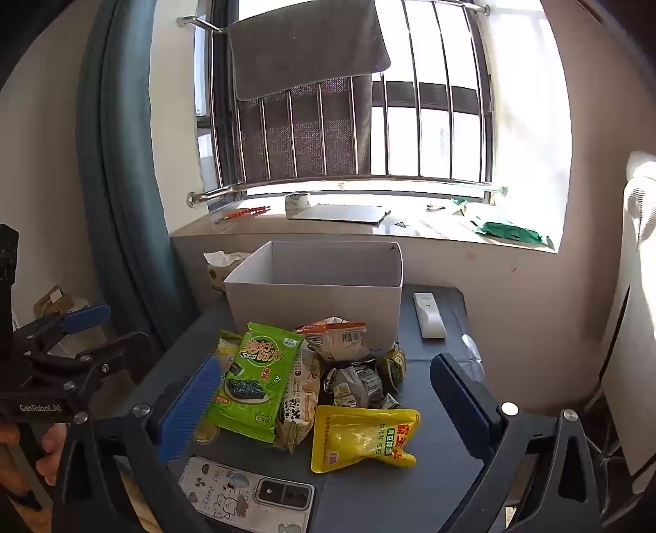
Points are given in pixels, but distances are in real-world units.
**how far between point <190, 342> and point <270, 235>**
0.337 meters

**What distance separates point <162, 454> from point <414, 454>?**
0.289 meters

**Point <190, 342> or point <527, 355>: which one is farther away from the camera?**
point <527, 355>

**what is distance of point <409, 78> to the camera**
0.680 meters

**Could you figure out which of point <162, 454> and point <414, 454> is farther away?**
point <414, 454>

**What's the distance from my viewpoint to point <301, 281>?**
0.596 meters

**How far away from the viewer does point <270, 235> sit?**
0.644 meters

